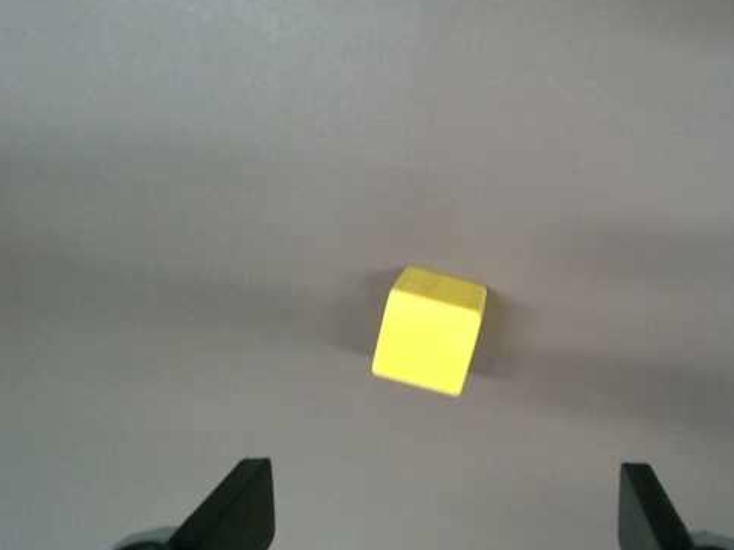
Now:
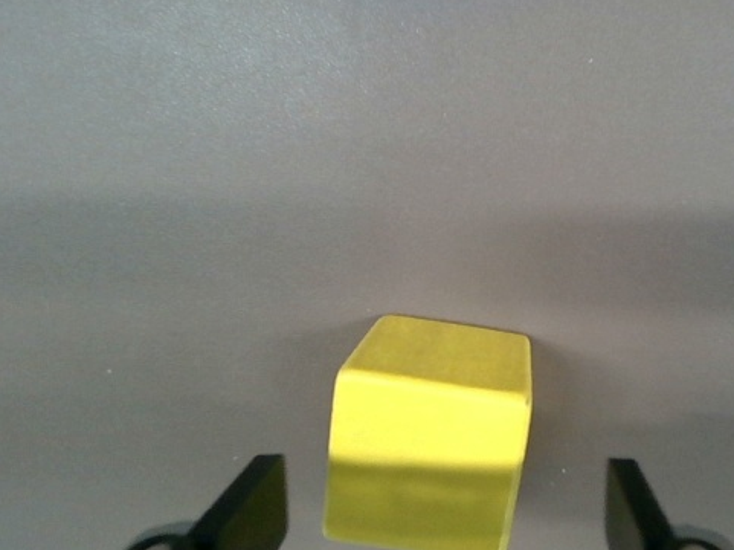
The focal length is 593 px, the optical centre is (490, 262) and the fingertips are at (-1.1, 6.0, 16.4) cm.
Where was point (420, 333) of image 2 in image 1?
[429, 278]
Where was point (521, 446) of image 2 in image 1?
[474, 337]
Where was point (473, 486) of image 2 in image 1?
[449, 355]
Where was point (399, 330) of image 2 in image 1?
[417, 276]
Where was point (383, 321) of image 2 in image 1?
[409, 270]
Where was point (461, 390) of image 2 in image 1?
[449, 306]
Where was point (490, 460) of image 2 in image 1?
[459, 343]
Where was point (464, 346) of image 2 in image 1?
[452, 287]
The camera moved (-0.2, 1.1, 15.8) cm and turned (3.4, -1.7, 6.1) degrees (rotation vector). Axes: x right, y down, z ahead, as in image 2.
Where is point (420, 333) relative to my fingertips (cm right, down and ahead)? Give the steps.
Match in image 1: (429, 278)
Lens distortion: small
Corrected for the turn = (429, 278) rotated by (-3.4, 1.7, -6.1) degrees = (450, 319)
Shift in x = 450 − 420 = 30 px
Pixels from centre = 450 − 490 = -40 px
Depth = (focal length × move right − pixels from centre × move ahead) / shift = (593 × (-0.2) − (-40) × 15.8) / 30 = (-118.6 − (-632)) / 30 = 513.4 / 30 = 17.1 cm
Right of the camera = (x − centre x) × depth / focal length = (420 − 490) × 17.1 / 593 = -2.0 cm
Down from the camera = (y − centre y) × depth / focal length = (333 − 262) × 17.1 / 593 = 2.0 cm
Offset = (right, down, depth) − fingertips = (-2.0, 2.0, 17.1) − (-1.1, 6.0, 16.4) = (-0.9, -4.0, 0.7) cm
If I closed now, would that point be between the fingertips? no
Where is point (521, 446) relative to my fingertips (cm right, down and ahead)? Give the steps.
Match in image 1: (474, 337)
Lens distortion: small
Corrected for the turn = (474, 337) rotated by (-3.4, 1.7, -6.1) degrees = (502, 373)
Shift in y = 373 − 446 = -73 px
Pixels from centre = 373 − 262 = 111 px
Depth = (focal length × move down − pixels from centre × move ahead) / shift = (593 × 1.1 − 111 × 15.8) / (-73) = (652.3 − 1753.8) / (-73) = -1101.5 / (-73) = 15.1 cm
Right of the camera = (x − centre x) × depth / focal length = (521 − 490) × 15.1 / 593 = 0.8 cm
Down from the camera = (y − centre y) × depth / focal length = (446 − 262) × 15.1 / 593 = 4.7 cm
Offset = (right, down, depth) − fingertips = (0.8, 4.7, 15.1) − (-1.1, 6.0, 16.4) = (1.9, -1.3, -1.3) cm
If I closed now, would that point be between the fingertips? maybe
